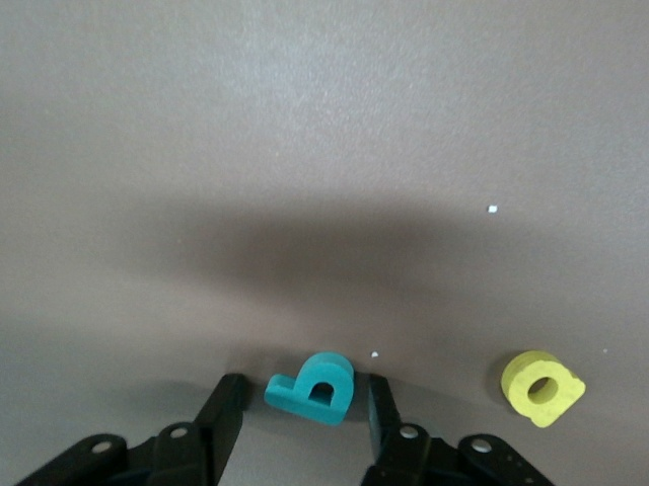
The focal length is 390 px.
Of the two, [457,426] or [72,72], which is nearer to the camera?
[72,72]

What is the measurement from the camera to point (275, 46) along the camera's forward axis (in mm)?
126

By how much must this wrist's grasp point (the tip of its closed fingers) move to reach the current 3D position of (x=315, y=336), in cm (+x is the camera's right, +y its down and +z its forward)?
(0.6, -2.9, -1.7)

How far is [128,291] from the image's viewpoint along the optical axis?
14.4cm

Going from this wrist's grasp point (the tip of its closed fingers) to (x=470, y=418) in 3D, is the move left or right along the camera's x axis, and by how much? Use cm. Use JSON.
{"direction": "right", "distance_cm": 6.7}

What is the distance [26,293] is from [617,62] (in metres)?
0.221

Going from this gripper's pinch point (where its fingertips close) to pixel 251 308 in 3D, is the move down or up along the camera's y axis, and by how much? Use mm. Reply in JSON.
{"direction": "up", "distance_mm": 40}

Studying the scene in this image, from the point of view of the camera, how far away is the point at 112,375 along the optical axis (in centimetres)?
15.2

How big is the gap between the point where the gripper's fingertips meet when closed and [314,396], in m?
0.018

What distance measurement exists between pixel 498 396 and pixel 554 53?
0.124 m

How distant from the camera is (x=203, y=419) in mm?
124

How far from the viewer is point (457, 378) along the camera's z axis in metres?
0.151

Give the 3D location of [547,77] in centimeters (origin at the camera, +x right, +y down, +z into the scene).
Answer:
(7.2, -5.6, 12.8)

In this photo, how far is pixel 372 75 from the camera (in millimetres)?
128

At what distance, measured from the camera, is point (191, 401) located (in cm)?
15.4

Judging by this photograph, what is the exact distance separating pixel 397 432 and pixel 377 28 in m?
0.125

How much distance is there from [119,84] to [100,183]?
0.034 m

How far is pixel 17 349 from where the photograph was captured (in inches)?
5.89

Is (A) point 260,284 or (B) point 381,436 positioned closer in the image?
(B) point 381,436

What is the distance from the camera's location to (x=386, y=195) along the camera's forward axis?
136 mm

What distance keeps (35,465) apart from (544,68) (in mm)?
243

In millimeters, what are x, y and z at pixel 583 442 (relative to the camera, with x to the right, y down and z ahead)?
(103, 79, 157)

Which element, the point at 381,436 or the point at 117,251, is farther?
the point at 117,251

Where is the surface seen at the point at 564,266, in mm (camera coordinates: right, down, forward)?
(86, 7, 141)

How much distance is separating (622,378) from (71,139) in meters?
0.220
